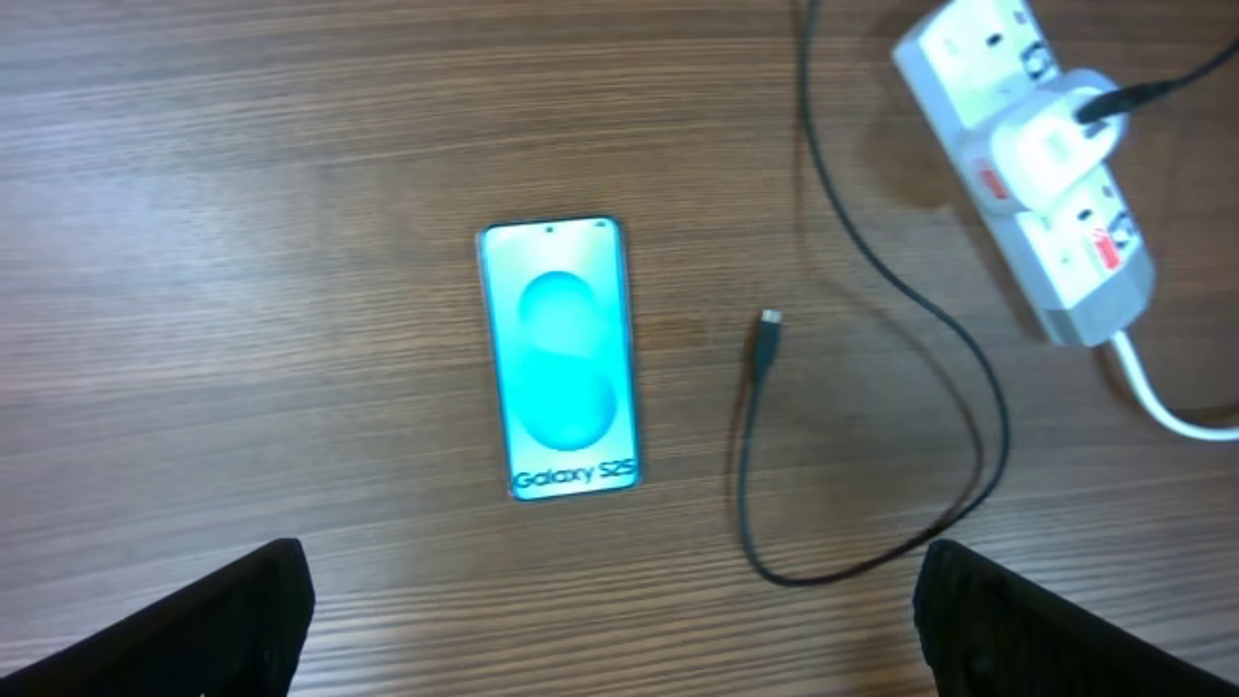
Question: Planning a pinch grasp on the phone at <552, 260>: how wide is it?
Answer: approx. 7 centimeters

